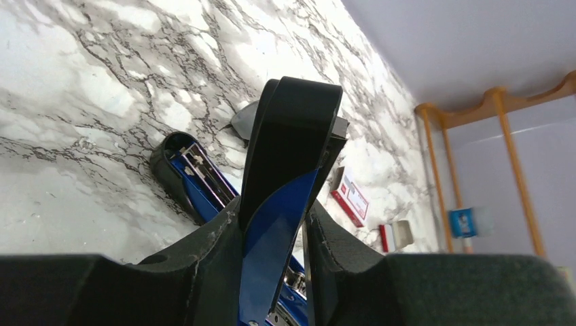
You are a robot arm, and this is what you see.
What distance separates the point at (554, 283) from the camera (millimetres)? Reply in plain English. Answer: Around 33 mm.
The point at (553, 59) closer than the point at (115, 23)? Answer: Nope
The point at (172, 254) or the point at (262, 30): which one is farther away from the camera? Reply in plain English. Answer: The point at (262, 30) is deeper.
